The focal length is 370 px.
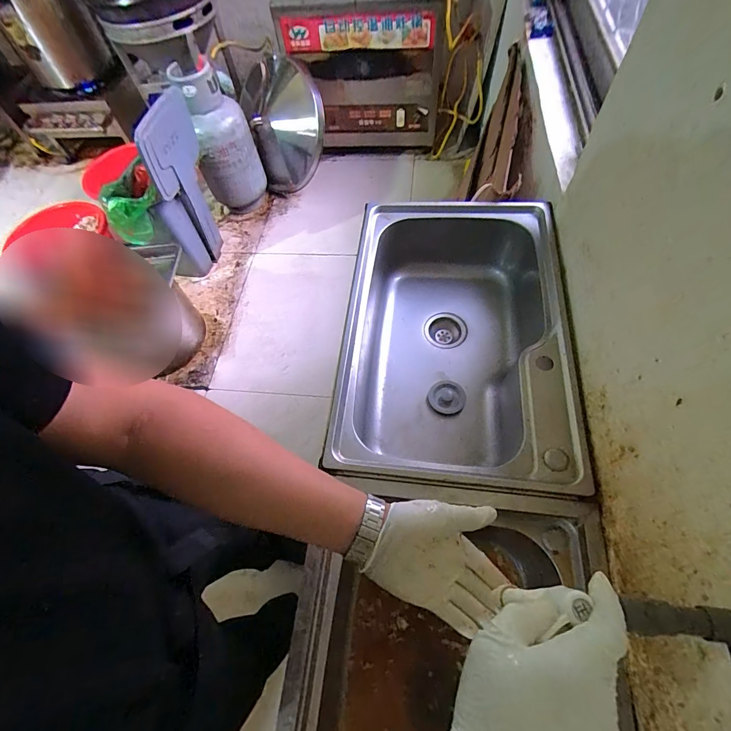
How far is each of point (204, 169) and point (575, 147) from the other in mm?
1680

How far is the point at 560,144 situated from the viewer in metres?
0.965

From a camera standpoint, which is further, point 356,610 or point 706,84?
point 356,610

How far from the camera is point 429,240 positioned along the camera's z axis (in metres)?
0.989

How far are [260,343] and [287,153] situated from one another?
115.3 centimetres

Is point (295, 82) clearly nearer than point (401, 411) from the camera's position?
No

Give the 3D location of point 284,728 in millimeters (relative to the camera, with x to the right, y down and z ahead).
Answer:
(-106, 473, 485)

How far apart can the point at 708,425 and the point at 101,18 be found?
284.6cm

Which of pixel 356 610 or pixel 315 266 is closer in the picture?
pixel 356 610

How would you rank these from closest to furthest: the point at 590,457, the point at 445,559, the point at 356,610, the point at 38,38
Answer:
the point at 445,559, the point at 590,457, the point at 356,610, the point at 38,38

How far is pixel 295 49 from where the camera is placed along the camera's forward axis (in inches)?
70.45

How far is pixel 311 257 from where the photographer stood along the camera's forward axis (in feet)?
6.254

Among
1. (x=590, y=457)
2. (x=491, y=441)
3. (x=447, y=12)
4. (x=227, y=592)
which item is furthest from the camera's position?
(x=447, y=12)

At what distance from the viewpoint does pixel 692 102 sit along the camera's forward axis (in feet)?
1.466

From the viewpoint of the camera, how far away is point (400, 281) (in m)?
1.047

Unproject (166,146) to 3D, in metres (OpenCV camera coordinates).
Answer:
(-0.741, -0.816, 1.386)

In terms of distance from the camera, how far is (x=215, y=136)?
176.2 centimetres

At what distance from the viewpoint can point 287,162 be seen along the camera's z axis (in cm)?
212.1

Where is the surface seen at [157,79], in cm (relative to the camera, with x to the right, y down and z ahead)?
(-116.7, -160.5, 208.8)

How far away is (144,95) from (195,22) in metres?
0.461

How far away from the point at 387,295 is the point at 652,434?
27.66 inches

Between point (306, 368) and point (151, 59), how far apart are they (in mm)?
1879

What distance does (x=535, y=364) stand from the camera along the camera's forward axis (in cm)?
71.1
